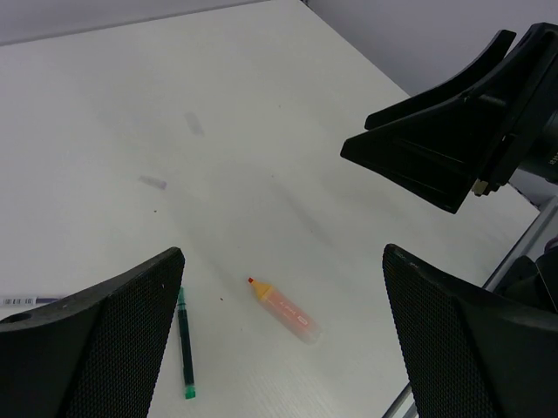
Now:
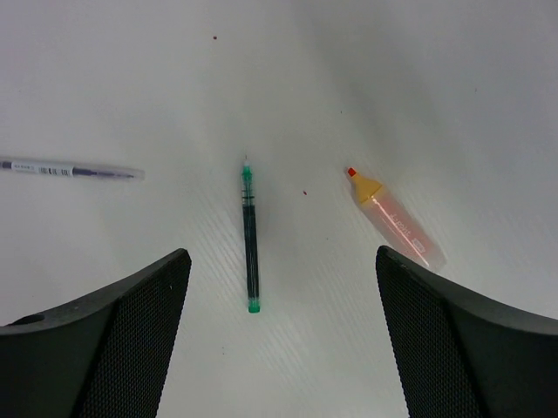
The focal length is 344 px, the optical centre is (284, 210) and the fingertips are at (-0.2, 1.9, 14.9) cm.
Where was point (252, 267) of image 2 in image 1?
[187, 357]
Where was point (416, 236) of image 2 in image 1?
[299, 314]
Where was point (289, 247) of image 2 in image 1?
[214, 339]
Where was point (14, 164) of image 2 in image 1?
out of view
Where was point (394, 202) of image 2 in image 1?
[280, 294]
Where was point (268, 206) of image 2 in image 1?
[197, 310]
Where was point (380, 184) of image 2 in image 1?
[269, 285]
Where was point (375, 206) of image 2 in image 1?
[268, 299]
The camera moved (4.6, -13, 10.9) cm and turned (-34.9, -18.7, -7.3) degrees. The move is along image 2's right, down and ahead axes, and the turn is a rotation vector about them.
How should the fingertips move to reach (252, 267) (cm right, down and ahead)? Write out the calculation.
In image 1: (187, 357)
Lens distortion: small
Corrected for the turn = (187, 357) rotated by (34.9, 18.7, 7.3) degrees = (304, 131)
Parallax in y = 131 - 267 = -136 px
Pixels from centre = 131 - 210 = -79 px
Depth = (focal length * move down - pixels from centre * move ahead) / parallax = (344 * (-13) - (-79) * 10.9) / (-136) = (-4472 - (-861.1)) / (-136) = -3610.9 / (-136) = 26.6 cm
Right of the camera = (x - centre x) * depth / focal length = (252 - 284) * 26.6 / 344 = -2.5 cm
Down from the camera = (y - centre y) * depth / focal length = (267 - 210) * 26.6 / 344 = 4.4 cm
Offset = (right, down, depth) - fingertips = (-2.5, 4.4, 26.6) - (-0.2, 1.9, 14.9) = (-2.3, 2.5, 11.7) cm
Between the fingers? no
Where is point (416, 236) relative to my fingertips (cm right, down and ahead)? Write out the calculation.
In image 1: (299, 314)
Lens distortion: small
Corrected for the turn = (299, 314) rotated by (34.9, 18.7, 7.3) degrees = (421, 105)
Parallax in y = 105 - 236 = -131 px
Pixels from centre = 105 - 210 = -105 px
Depth = (focal length * move down - pixels from centre * move ahead) / parallax = (344 * (-13) - (-105) * 10.9) / (-131) = (-4472 - (-1144.5)) / (-131) = -3327.5 / (-131) = 25.4 cm
Right of the camera = (x - centre x) * depth / focal length = (416 - 284) * 25.4 / 344 = 9.7 cm
Down from the camera = (y - centre y) * depth / focal length = (236 - 210) * 25.4 / 344 = 1.9 cm
Offset = (right, down, depth) - fingertips = (9.7, 1.9, 25.4) - (-0.2, 1.9, 14.9) = (9.9, 0.0, 10.5) cm
Between the fingers? no
